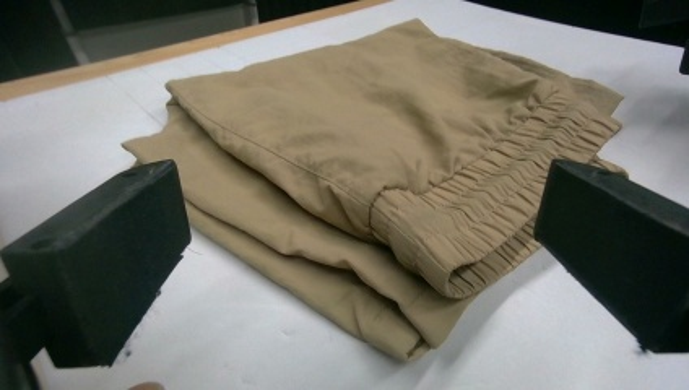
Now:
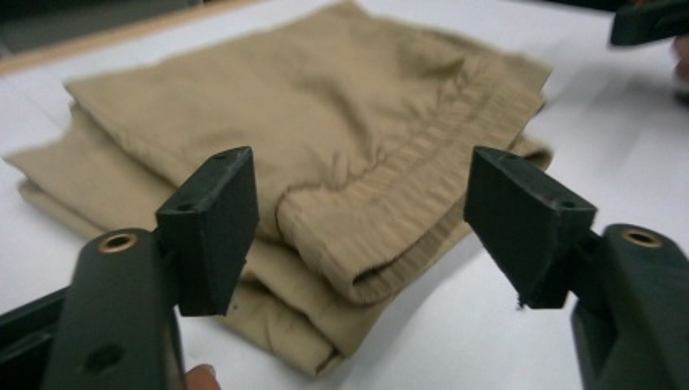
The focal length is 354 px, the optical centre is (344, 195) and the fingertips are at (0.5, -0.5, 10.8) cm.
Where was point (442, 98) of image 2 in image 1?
[513, 118]
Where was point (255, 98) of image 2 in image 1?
[333, 106]
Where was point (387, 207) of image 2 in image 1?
[468, 213]
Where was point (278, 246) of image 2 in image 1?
[363, 241]
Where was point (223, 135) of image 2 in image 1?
[315, 136]
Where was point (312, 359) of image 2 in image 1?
[402, 345]
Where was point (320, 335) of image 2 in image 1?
[408, 324]
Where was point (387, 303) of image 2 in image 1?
[468, 301]
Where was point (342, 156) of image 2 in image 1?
[423, 164]
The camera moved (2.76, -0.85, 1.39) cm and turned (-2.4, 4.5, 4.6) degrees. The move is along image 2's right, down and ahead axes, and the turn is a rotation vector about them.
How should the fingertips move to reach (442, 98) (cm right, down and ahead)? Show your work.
In image 1: (513, 118)
Lens distortion: small
With the camera's turn undone = (513, 118) rotated by (2.4, -4.5, -4.6) degrees = (475, 93)
Parallax in x = 475 - 442 = 33 px
Pixels from centre = 475 - 344 = 131 px
Depth = (focal length * move right - pixels from centre * move ahead) / parallax = (354 * 2.76 - 131 * 1.39) / 33 = (977.04 - 182.09) / 33 = 794.95 / 33 = 24.1 cm
Right of the camera = (x - centre x) * depth / focal length = (442 - 344) * 24.1 / 354 = 6.7 cm
Down from the camera = (y - centre y) * depth / focal length = (98 - 195) * 24.1 / 354 = -6.6 cm
From the fingertips = (right, down, depth) - fingertips = (6.7, -6.6, 24.1) - (0.5, -0.5, 10.8) = (6.2, -6.1, 13.3) cm
Would closing now pinch that exact spot? no
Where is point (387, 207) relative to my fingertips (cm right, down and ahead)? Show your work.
In image 1: (468, 213)
Lens distortion: small
With the camera's turn undone = (468, 213) rotated by (2.4, -4.5, -4.6) degrees = (438, 189)
Parallax in x = 438 - 387 = 51 px
Pixels from centre = 438 - 344 = 94 px
Depth = (focal length * move right - pixels from centre * move ahead) / parallax = (354 * 2.76 - 94 * 1.39) / 51 = (977.04 - 130.66) / 51 = 846.38 / 51 = 16.6 cm
Right of the camera = (x - centre x) * depth / focal length = (387 - 344) * 16.6 / 354 = 2.0 cm
Down from the camera = (y - centre y) * depth / focal length = (207 - 195) * 16.6 / 354 = 0.6 cm
From the fingertips = (right, down, depth) - fingertips = (2.0, 0.6, 16.6) - (0.5, -0.5, 10.8) = (1.5, 1.1, 5.8) cm
Would closing now pinch that exact spot? no
